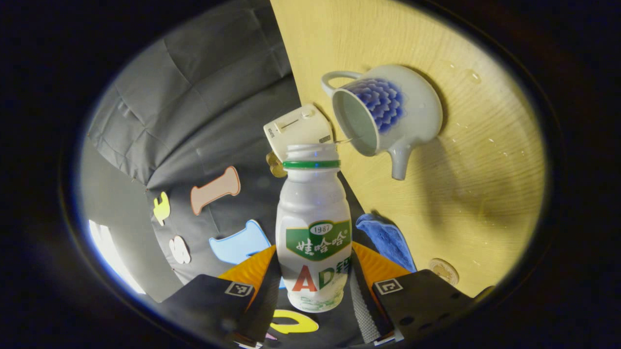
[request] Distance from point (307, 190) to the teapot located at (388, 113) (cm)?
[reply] Roughly 7 cm in a straight line.
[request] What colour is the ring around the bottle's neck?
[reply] The ring is green.
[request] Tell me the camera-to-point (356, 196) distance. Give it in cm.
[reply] Looks like 56 cm.
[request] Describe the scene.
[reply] A gripper holds a white plastic bottle with a green and red label. Behind it, a white teapot with a blue petal pattern lies tipped over on a light wooden surface, near a blue cloth. On the left, a dark fabric surface holds several colourful flat shapes, with a small off-white toaster-like object near its edge.
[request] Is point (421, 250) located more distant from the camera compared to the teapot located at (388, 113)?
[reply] Yes
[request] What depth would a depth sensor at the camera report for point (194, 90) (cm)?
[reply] I'd estimate 43 cm.
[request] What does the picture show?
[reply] A fisheye view of a gripper holding a white drink bottle, with a tipped-over teapot on a wooden surface and colourful flat shapes on dark fabric.
